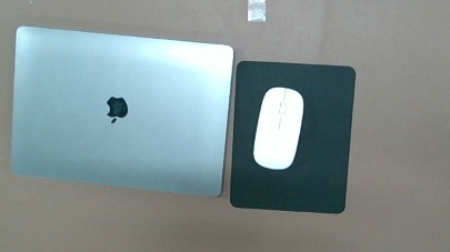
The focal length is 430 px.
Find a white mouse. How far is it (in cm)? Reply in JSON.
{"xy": [278, 129], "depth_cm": 60.2}
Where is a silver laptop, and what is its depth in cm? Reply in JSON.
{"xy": [122, 111], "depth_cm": 59.8}
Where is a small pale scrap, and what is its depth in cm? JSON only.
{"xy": [256, 6], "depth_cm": 58.6}
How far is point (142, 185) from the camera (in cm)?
61.0
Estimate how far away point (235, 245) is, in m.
0.623
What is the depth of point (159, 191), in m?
0.618
